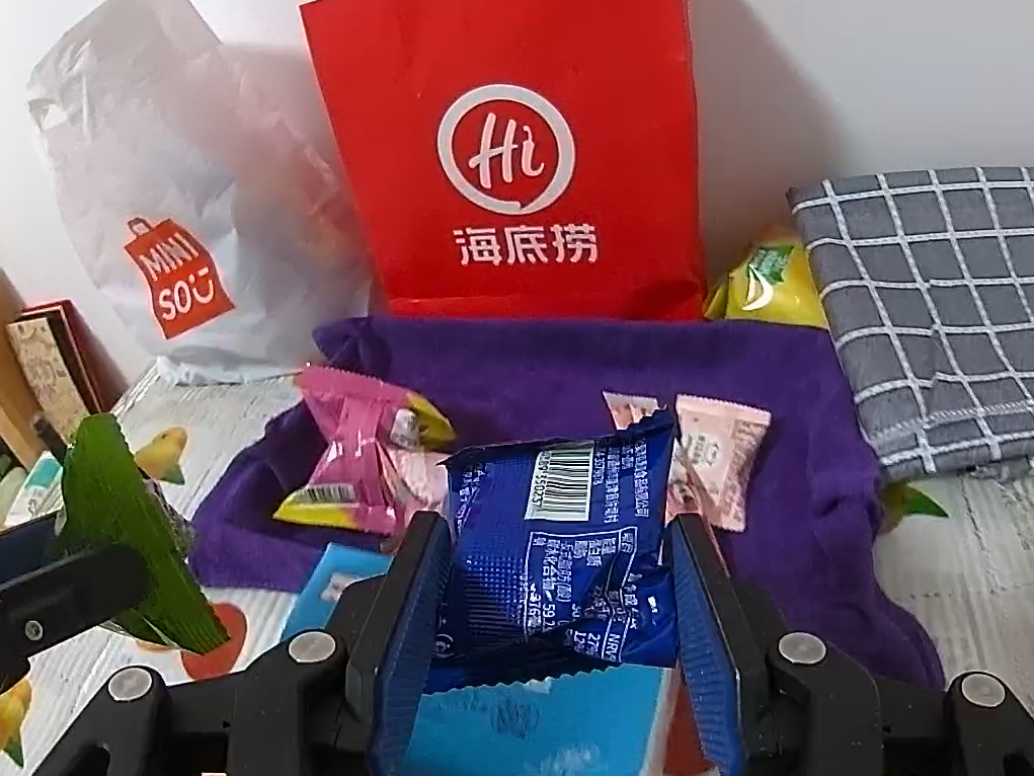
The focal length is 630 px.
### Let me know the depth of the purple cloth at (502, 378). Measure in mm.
427

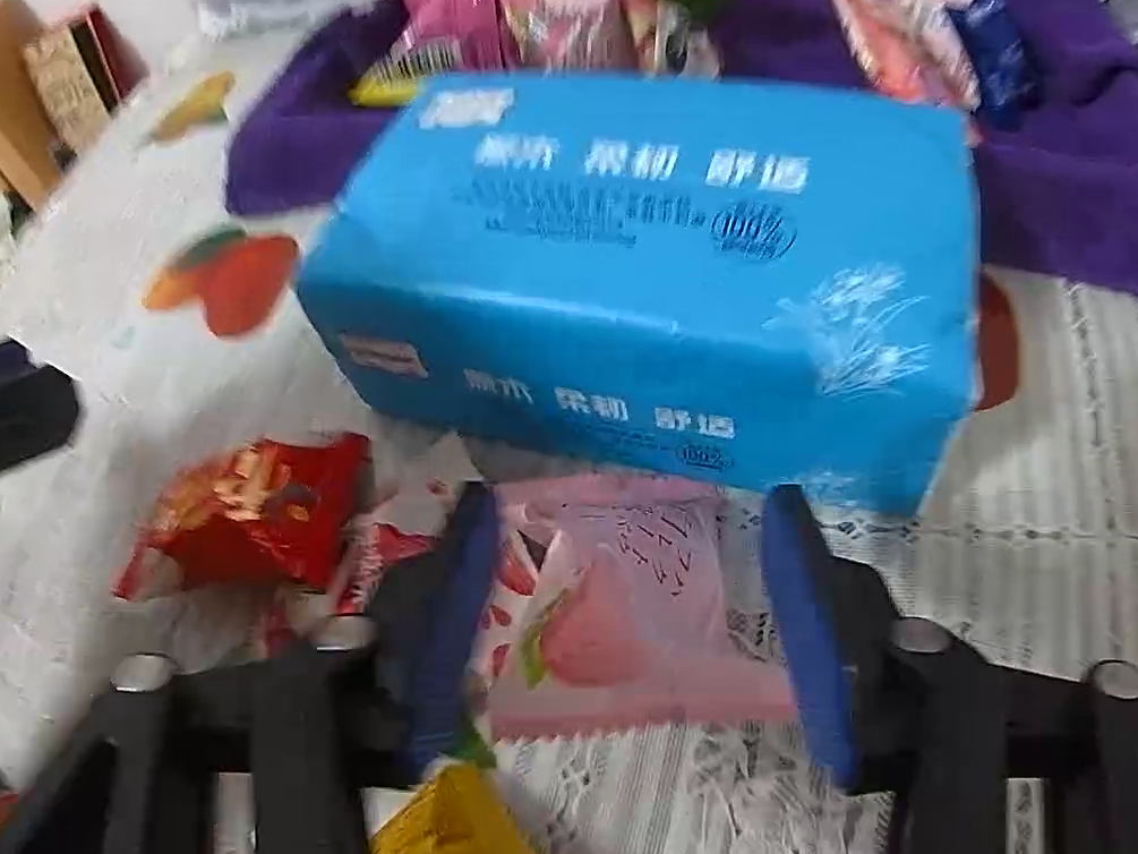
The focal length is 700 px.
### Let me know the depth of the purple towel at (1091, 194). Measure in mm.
167

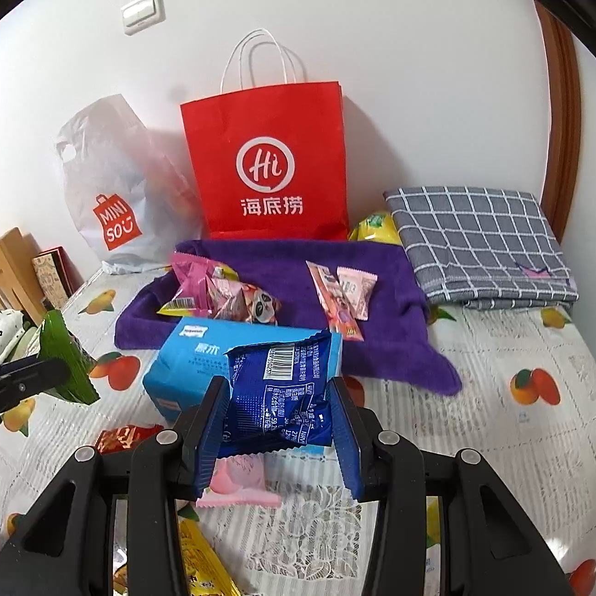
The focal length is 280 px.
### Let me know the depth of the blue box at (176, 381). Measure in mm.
209

